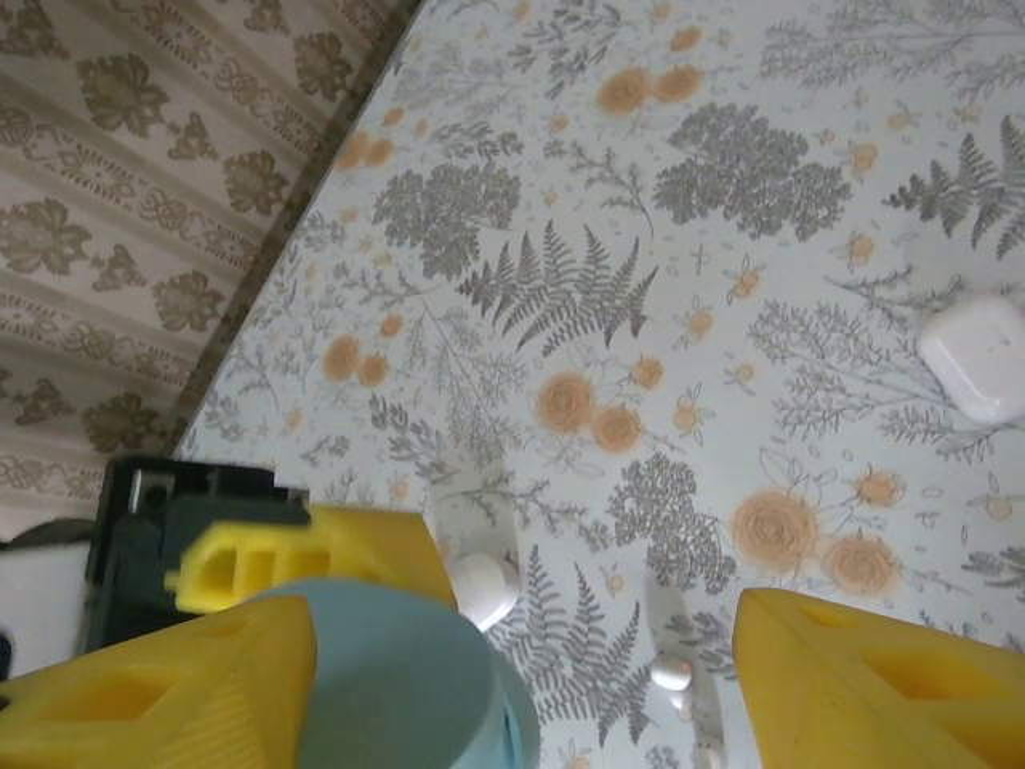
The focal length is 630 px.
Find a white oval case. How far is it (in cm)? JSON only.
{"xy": [977, 361], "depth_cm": 28.6}
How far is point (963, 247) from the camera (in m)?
0.321
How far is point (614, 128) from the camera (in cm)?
45.6
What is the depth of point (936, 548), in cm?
29.0
